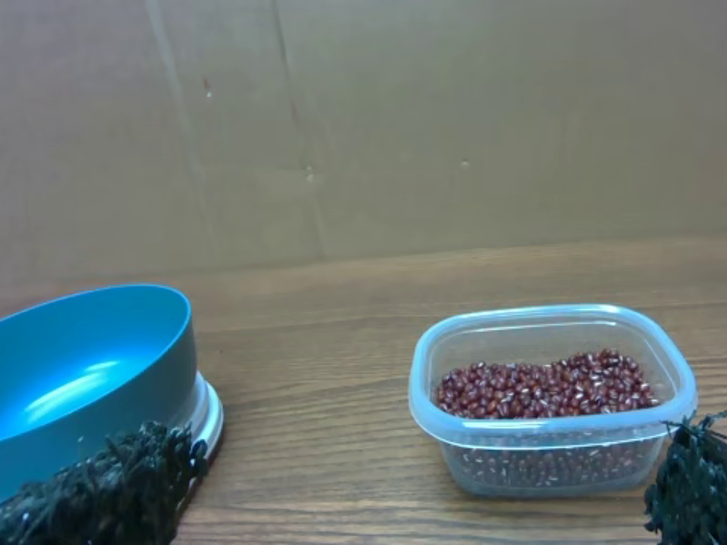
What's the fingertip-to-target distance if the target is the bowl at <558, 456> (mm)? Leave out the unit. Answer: 188
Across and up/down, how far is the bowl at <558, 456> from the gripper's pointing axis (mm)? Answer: right 66 / down 126
